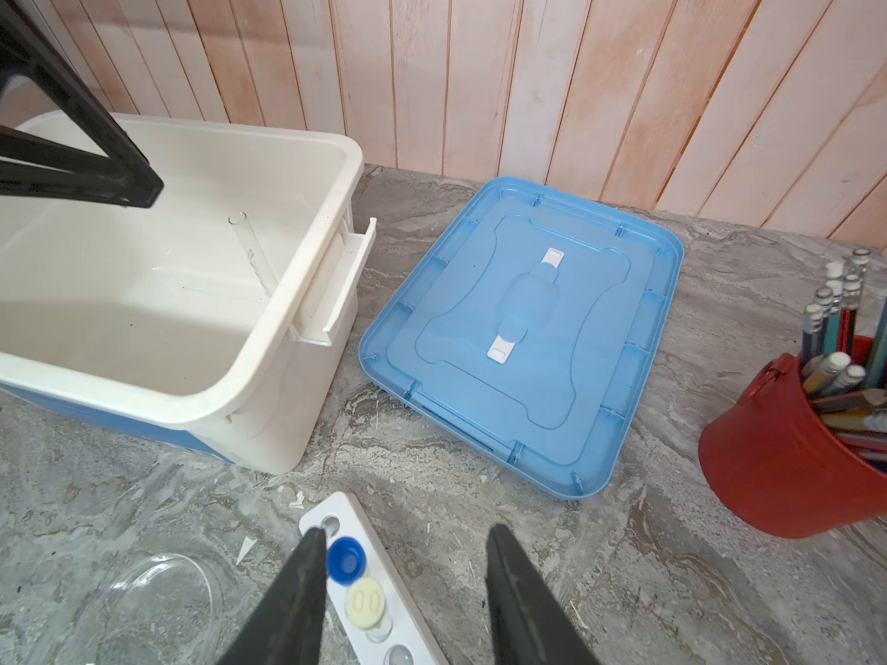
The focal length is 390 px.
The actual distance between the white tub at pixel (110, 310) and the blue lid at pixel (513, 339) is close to 44.6 centimeters.
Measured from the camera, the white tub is 44.7 centimeters away.
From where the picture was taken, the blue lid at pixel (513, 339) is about 39.5 centimeters away.
